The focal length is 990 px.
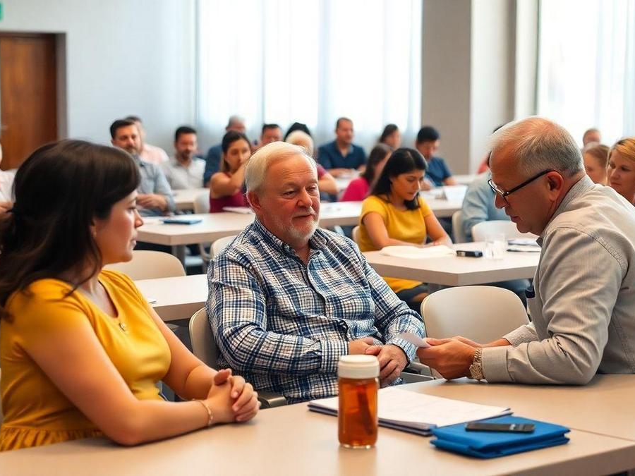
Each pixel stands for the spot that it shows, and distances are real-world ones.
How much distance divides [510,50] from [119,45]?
5176 mm

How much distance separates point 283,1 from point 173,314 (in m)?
10.2

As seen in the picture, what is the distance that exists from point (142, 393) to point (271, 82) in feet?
37.6

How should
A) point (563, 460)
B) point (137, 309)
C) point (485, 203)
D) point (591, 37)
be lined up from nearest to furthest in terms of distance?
point (563, 460)
point (137, 309)
point (485, 203)
point (591, 37)

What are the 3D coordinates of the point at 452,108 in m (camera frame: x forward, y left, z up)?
(10.79, -1.48, 1.41)

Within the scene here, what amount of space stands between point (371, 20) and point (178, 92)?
306 centimetres

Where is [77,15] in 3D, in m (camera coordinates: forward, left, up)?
(12.42, 3.03, 2.81)

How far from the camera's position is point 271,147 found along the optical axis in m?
2.97

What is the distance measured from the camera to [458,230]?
599 centimetres

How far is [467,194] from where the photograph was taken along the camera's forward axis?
5912 mm

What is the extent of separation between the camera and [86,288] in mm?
2046

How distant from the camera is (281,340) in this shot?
2689 millimetres

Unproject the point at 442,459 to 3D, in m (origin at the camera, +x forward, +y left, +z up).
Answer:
(1.76, -0.22, -0.39)

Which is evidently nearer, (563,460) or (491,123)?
(563,460)

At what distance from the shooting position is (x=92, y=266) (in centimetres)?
197

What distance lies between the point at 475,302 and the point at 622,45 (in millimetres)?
7497

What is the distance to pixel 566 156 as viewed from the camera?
234 centimetres

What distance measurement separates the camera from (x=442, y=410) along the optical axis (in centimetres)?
203

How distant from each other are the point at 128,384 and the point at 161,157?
27.8 ft

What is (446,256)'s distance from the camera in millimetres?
4578

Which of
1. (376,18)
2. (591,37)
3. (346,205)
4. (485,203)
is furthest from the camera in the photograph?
(376,18)

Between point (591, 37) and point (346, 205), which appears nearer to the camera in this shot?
point (346, 205)
